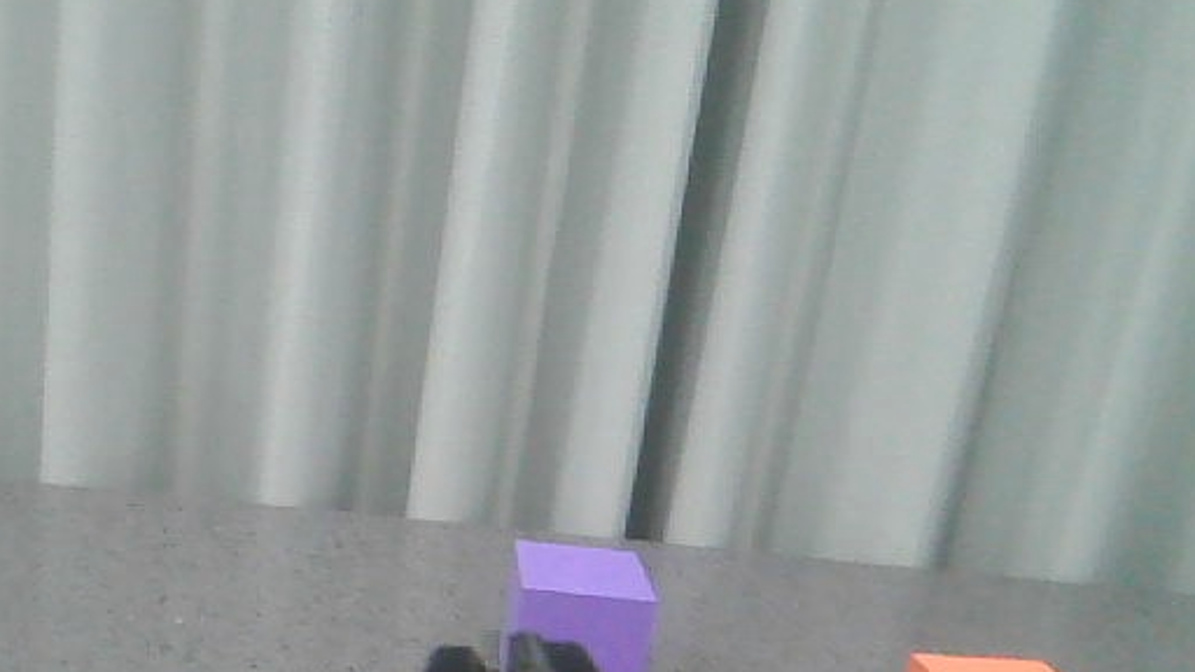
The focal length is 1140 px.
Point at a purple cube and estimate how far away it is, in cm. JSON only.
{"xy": [579, 593], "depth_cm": 50.3}
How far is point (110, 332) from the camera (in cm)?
71.7
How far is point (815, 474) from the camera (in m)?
0.789
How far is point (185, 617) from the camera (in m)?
0.567
